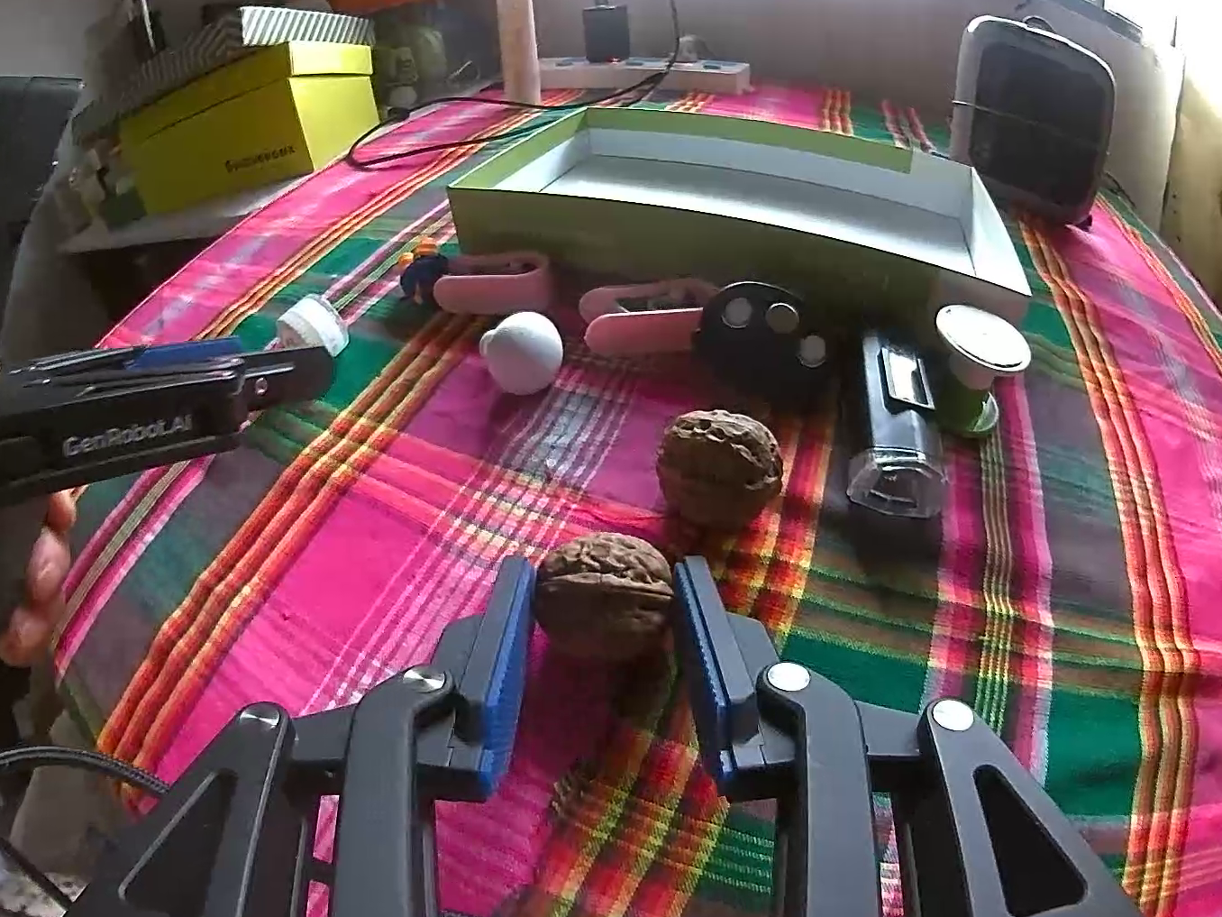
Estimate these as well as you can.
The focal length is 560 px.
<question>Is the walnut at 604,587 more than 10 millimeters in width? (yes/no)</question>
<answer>Yes.</answer>
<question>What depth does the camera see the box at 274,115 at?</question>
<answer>369 millimeters.</answer>
